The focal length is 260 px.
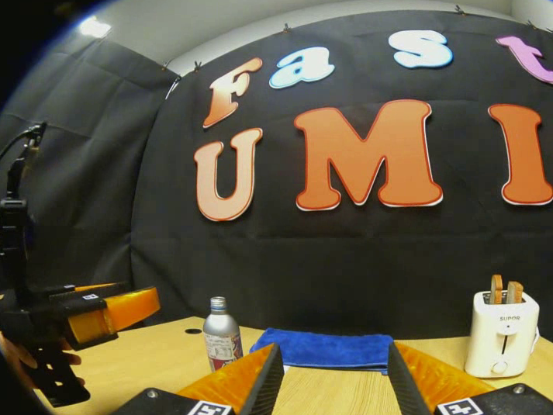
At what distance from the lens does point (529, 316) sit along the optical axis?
17.1cm

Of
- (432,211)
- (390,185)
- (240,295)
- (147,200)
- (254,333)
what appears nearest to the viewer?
(432,211)

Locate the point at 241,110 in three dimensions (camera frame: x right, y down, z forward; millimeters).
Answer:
(-123, -346, 725)

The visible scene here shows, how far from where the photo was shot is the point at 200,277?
74.0 centimetres

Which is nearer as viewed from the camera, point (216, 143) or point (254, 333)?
point (254, 333)

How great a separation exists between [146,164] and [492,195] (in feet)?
3.82

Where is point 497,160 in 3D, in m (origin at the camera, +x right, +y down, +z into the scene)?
(0.456, -0.138, 0.364)

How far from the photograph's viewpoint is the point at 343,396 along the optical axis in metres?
0.26

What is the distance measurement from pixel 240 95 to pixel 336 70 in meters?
0.32

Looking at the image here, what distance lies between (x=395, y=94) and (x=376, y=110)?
0.08 metres

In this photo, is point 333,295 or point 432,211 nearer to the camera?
point 432,211

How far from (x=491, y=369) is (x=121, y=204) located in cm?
122.7

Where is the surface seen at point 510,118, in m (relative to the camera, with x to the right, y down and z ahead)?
(0.511, -0.273, 0.343)

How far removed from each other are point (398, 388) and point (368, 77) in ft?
2.31

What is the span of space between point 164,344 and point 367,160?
700 mm

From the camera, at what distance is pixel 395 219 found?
0.47 meters

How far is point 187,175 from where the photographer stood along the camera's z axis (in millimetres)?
794

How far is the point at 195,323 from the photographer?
2.202ft

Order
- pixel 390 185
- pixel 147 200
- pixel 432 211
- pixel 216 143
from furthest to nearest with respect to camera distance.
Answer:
1. pixel 147 200
2. pixel 216 143
3. pixel 390 185
4. pixel 432 211

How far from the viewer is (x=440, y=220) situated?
42.6 centimetres

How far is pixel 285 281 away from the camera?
1.947ft

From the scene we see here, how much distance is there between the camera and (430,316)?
416 millimetres

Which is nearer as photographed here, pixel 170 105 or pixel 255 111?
pixel 255 111
